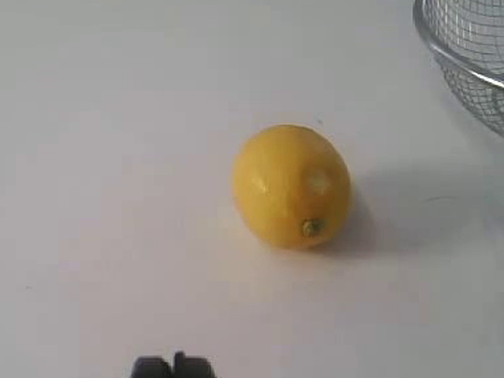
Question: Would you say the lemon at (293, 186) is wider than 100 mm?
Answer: No

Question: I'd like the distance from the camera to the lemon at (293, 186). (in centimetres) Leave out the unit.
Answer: 28.2

